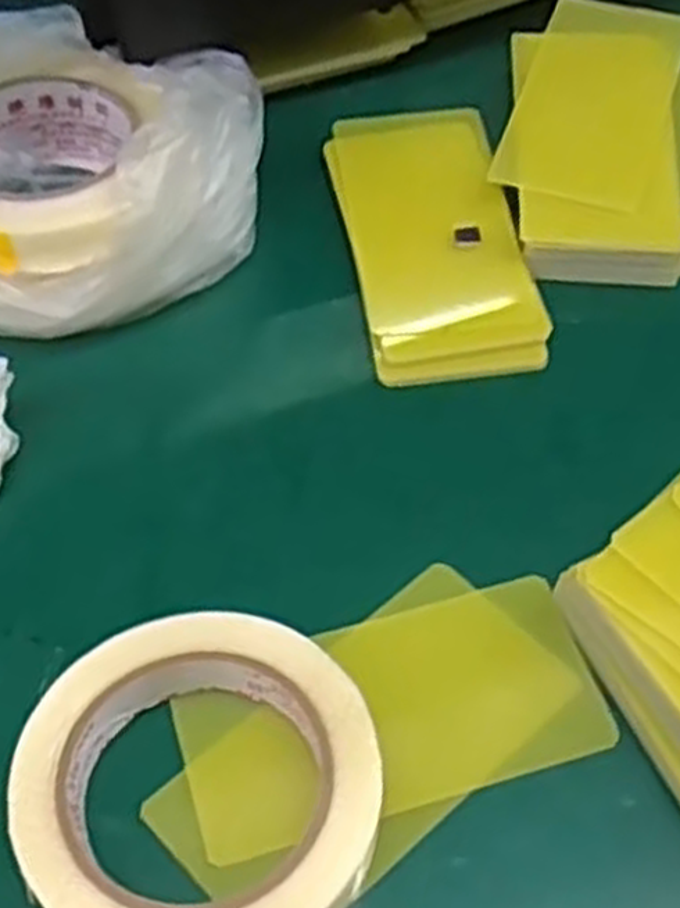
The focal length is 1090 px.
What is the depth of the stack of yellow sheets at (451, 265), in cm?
47.3
